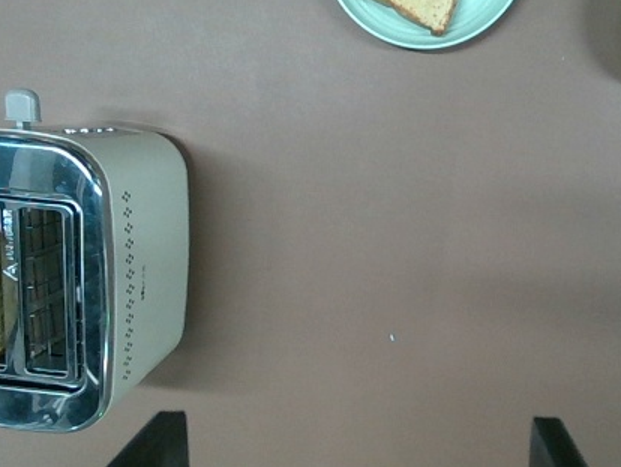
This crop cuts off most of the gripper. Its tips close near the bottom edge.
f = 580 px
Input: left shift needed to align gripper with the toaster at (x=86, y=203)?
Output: yes
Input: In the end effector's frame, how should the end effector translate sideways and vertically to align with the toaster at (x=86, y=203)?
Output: It's 228 mm to the left and 57 mm up.
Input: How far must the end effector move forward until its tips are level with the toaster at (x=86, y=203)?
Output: 286 mm ahead.
